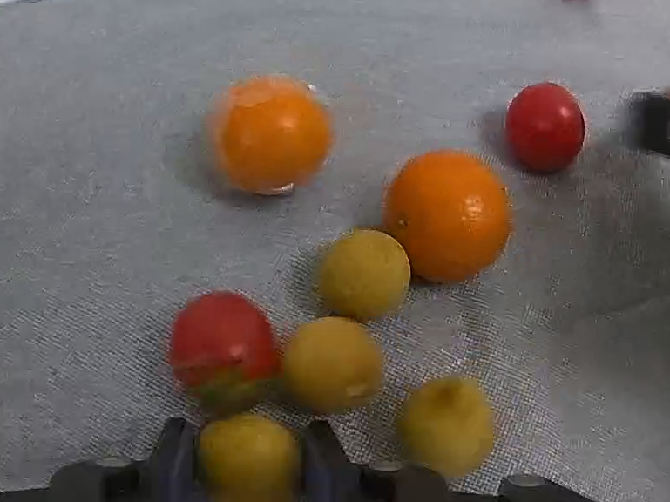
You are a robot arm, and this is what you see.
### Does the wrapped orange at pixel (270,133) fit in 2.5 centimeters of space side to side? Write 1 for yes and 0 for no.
0

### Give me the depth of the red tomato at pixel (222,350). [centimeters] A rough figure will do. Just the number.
16

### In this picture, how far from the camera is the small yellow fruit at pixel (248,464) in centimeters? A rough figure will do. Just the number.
13

